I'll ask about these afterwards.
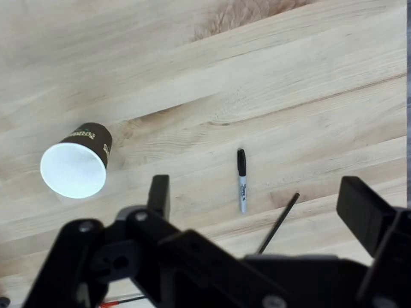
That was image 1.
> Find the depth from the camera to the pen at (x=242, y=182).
55.9 centimetres
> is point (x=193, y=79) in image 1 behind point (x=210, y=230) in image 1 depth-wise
no
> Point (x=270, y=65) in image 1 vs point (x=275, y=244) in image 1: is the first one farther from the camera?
no
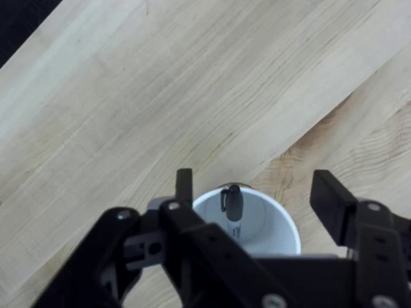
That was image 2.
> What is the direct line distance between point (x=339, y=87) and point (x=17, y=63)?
33.8 centimetres
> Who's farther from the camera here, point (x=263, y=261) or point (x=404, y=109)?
point (x=404, y=109)
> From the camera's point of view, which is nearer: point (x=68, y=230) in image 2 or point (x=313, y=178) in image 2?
point (x=313, y=178) in image 2
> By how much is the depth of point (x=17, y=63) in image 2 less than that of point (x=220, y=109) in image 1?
16.5 centimetres
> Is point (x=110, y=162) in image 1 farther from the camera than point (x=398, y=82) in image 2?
yes
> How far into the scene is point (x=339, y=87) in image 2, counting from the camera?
30.8 centimetres
